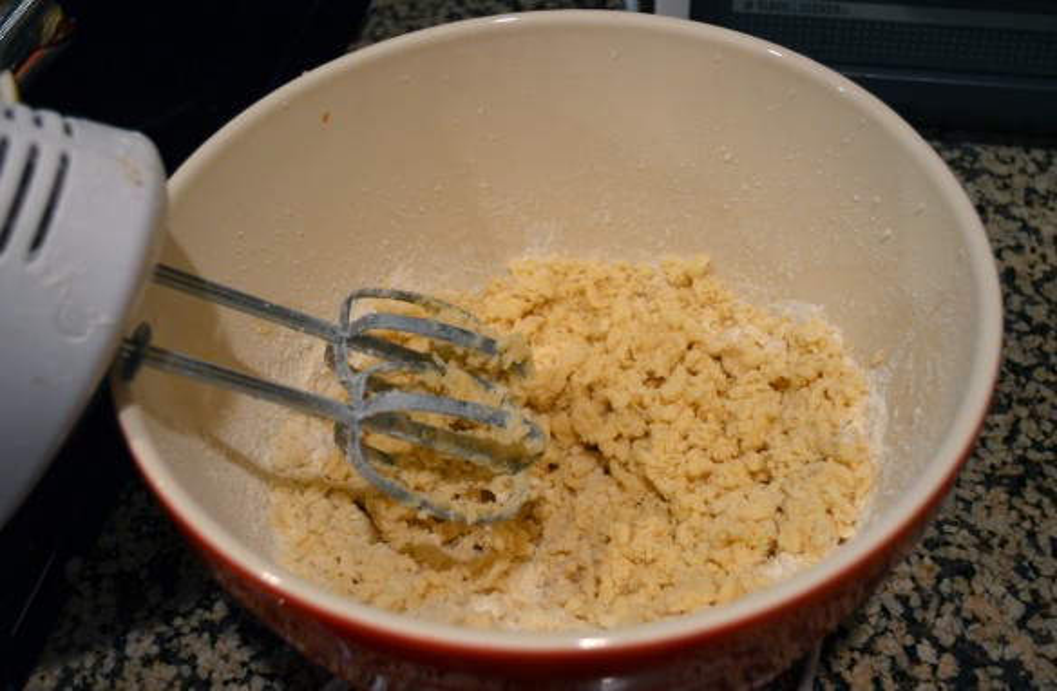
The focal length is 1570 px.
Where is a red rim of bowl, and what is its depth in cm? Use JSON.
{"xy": [645, 634], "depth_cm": 40.4}
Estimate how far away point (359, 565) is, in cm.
50.5
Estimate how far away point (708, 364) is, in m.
0.558
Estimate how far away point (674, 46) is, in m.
0.546
